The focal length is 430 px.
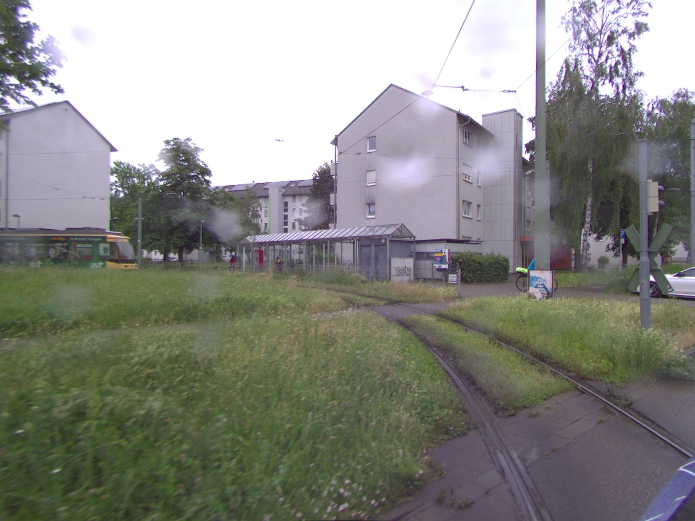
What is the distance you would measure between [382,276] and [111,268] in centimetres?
1616

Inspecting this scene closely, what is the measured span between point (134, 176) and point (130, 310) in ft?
218

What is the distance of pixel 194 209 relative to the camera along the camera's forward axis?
4473 centimetres

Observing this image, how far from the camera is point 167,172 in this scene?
137ft

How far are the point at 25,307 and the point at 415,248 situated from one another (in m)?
19.4

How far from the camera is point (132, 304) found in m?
9.85

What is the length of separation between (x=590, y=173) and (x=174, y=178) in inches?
1311

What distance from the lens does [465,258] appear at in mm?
23313

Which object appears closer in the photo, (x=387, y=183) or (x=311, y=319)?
(x=311, y=319)

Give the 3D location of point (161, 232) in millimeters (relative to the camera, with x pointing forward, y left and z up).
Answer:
(40099, 17289, 2528)

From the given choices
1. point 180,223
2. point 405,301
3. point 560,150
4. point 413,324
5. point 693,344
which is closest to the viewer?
point 693,344

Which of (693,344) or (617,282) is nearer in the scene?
(693,344)

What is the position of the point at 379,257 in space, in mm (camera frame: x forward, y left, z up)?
(24510, -1852, 150)

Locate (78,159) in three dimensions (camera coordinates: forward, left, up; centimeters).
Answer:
(4744, 2963, 1076)

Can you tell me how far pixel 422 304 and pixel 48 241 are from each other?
28.5 metres

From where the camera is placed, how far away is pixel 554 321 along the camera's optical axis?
8164mm

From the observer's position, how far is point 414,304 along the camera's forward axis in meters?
14.4

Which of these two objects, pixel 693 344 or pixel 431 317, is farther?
pixel 431 317

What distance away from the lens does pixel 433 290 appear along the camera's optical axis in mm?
15692

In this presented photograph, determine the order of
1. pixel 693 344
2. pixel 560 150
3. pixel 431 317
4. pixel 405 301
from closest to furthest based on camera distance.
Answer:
pixel 693 344
pixel 431 317
pixel 405 301
pixel 560 150

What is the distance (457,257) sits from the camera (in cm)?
2336

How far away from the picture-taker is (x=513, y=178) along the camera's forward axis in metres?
34.3

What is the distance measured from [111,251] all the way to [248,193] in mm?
42425
